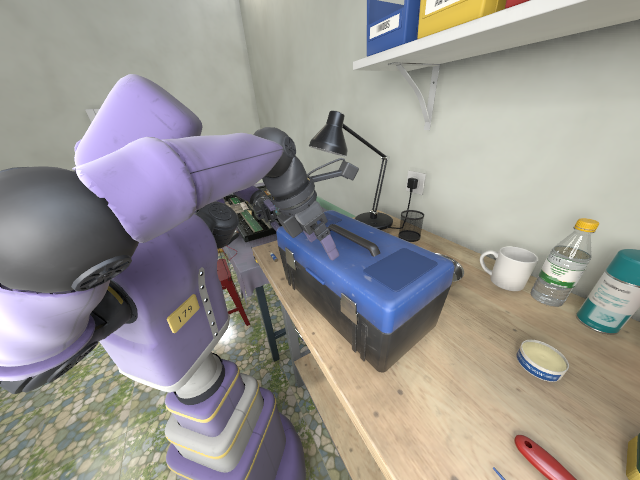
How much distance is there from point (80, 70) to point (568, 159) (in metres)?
2.833

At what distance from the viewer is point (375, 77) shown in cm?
94.8

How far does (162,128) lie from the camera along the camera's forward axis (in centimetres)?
29.0

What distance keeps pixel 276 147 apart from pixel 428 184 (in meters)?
0.766

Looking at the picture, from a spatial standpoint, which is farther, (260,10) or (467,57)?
(260,10)

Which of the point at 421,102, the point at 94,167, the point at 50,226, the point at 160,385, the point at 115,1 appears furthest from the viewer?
the point at 115,1

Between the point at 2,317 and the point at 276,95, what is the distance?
209.0 cm

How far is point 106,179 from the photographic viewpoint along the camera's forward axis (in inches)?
5.86

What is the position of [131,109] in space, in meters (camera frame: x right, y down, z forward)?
(-0.225, -0.156, 0.273)

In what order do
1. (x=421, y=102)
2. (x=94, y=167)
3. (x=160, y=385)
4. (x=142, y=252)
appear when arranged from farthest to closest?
(x=421, y=102)
(x=160, y=385)
(x=142, y=252)
(x=94, y=167)

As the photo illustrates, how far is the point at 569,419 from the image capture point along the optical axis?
0.362 meters

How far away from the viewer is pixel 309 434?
110.1 centimetres

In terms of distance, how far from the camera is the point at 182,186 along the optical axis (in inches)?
6.87

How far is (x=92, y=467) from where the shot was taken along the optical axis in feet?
3.420

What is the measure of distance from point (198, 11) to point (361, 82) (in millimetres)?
1865

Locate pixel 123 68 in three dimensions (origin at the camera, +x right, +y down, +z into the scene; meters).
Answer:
(-1.541, -1.345, 1.797)

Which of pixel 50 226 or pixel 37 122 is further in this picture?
pixel 37 122

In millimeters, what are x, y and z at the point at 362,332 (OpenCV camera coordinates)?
(79, 171, 425)

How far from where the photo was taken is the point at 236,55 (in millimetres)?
2106

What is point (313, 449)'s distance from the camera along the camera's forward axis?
41.38 inches

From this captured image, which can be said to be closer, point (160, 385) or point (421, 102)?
point (160, 385)

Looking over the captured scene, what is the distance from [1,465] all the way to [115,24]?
2.715m

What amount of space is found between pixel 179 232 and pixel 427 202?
0.847m
